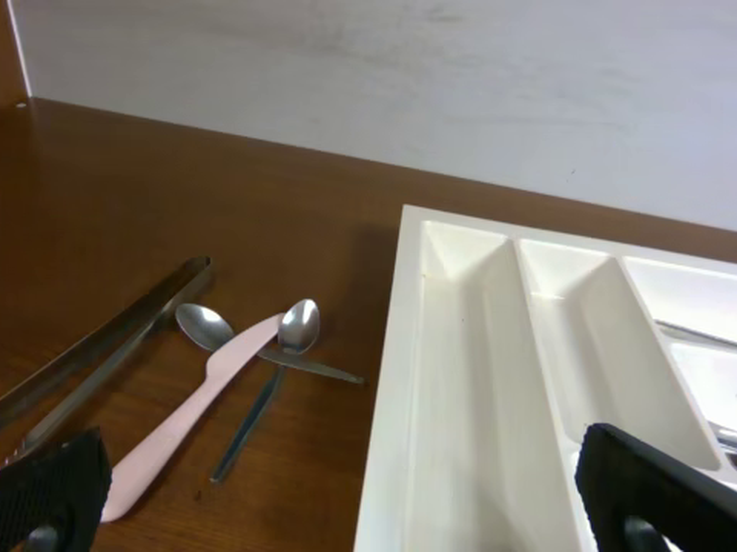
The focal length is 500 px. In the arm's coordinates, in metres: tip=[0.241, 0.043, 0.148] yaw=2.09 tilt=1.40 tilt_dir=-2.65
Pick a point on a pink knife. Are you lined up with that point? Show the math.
Pink knife: pixel (135, 469)
Spot straight below the gripper: below the image
Error right in the image ≈ -0.088 m
Error up in the image ≈ 0.088 m
Image right, in the arm's axes = (cos(yaw), sin(yaw)) = (cos(2.09), sin(2.09)) = (-0.496, 0.868)
Image up, in the arm's axes = (-sin(yaw), cos(yaw)) = (-0.868, -0.496)
Move = error right * image right + error up * image up = -0.088 * (-0.496, 0.868) + 0.088 * (-0.868, -0.496) = (-0.033, -0.120) m
Goal = tip + move = (0.241, 0.043) + (-0.033, -0.120) = (0.208, -0.077) m
Distance to move = sqrt((-0.033)^2 + (-0.120)^2) = 0.124 m
Lined up (within 0.02 m)? 0.124 >= 0.02, so no
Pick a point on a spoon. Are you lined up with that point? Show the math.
Spoon: pixel (300, 322)
Spot straight below the gripper: below the image
Error right in the image ≈ -0.014 m
Error up in the image ≈ 0.192 m
Image right, in the arm's axes = (cos(yaw), sin(yaw)) = (cos(2.09), sin(2.09)) = (-0.496, 0.868)
Image up, in the arm's axes = (-sin(yaw), cos(yaw)) = (-0.868, -0.496)
Move = error right * image right + error up * image up = -0.014 * (-0.496, 0.868) + 0.192 * (-0.868, -0.496) = (-0.160, -0.107) m
Goal = tip + move = (0.241, 0.043) + (-0.160, -0.107) = (0.081, -0.064) m
Distance to move = sqrt((-0.160)^2 + (-0.107)^2) = 0.192 m
Lined up (within 0.02 m)? 0.192 >= 0.02, so no
